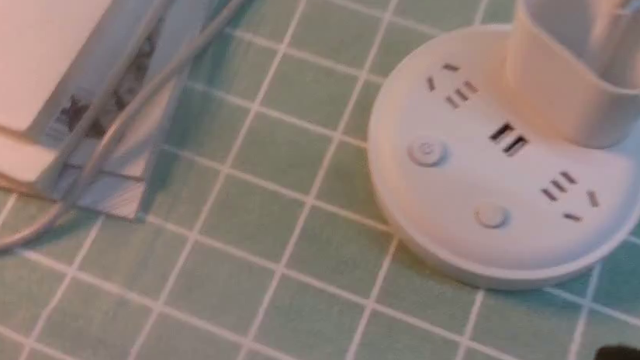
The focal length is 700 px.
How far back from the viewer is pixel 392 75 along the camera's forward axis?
351 mm

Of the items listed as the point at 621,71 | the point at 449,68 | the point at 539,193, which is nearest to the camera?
the point at 621,71

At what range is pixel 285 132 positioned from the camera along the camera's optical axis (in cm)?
37.7

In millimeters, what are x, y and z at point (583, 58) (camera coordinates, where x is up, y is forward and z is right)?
(54, 306, 116)

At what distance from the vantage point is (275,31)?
40.1 centimetres

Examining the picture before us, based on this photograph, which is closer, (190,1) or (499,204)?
(499,204)

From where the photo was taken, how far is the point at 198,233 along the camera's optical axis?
36.2cm

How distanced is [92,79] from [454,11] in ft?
0.639

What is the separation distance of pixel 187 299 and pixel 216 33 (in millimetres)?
149

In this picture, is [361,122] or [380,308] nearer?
[380,308]

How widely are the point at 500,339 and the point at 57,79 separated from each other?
24.8 centimetres

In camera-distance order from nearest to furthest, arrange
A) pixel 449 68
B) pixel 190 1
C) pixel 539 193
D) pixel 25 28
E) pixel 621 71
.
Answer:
pixel 621 71
pixel 539 193
pixel 449 68
pixel 25 28
pixel 190 1

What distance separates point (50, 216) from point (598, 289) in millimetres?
275

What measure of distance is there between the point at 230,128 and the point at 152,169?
0.149ft

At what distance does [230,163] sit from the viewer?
37.4 cm

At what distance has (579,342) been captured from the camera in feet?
1.049

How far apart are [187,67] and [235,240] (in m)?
0.102

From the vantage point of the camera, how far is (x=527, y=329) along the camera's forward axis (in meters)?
0.325

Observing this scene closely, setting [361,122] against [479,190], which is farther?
[361,122]

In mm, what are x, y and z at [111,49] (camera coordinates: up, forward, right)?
(67, 377, -106)

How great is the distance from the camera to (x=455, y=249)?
0.314 m

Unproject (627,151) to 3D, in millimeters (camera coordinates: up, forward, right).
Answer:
(13, 320, 143)

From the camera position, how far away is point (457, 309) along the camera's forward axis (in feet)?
1.090
